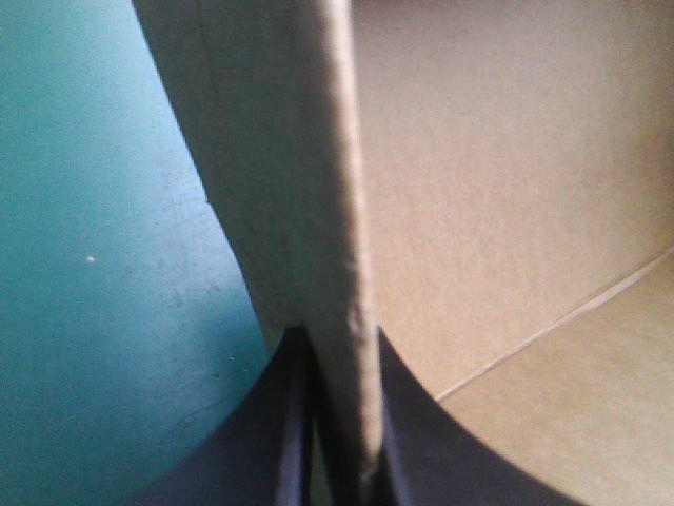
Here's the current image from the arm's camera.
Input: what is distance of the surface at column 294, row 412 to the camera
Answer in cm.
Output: Estimated at 8.1 centimeters.
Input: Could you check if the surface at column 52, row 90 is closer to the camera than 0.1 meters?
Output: Nope.
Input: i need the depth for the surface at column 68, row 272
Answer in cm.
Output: Approximately 29.4 centimeters.
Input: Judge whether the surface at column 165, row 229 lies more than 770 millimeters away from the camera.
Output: Nope.
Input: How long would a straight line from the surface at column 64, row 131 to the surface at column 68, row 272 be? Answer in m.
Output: 0.090 meters
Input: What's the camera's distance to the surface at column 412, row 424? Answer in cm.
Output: Looks like 7.7 centimeters.
